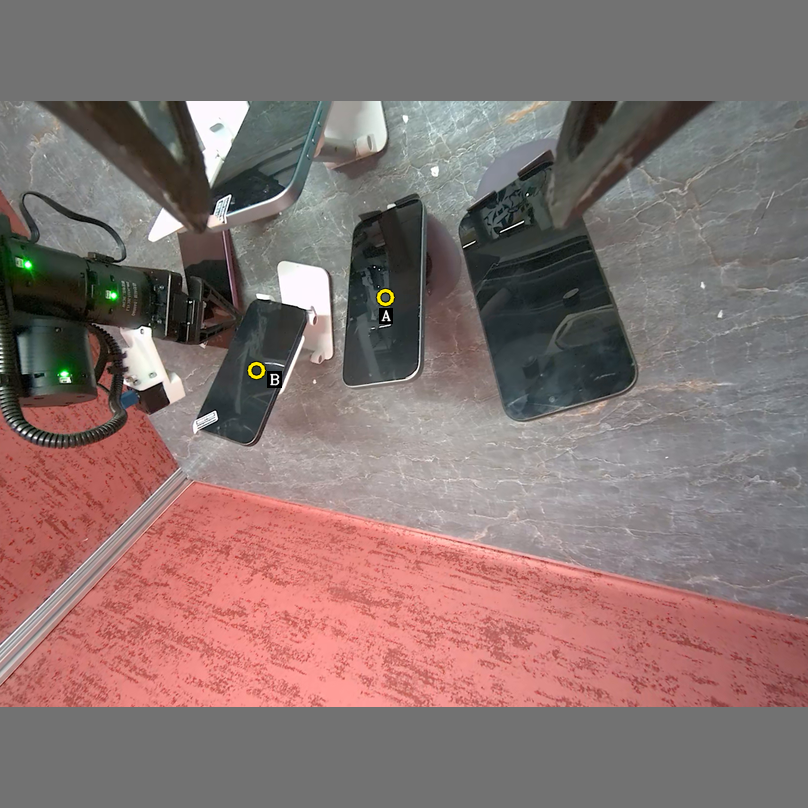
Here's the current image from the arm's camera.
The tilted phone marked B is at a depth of 347 millimetres.
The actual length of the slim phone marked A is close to 150 millimetres.
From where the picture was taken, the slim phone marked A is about 274 millimetres away.
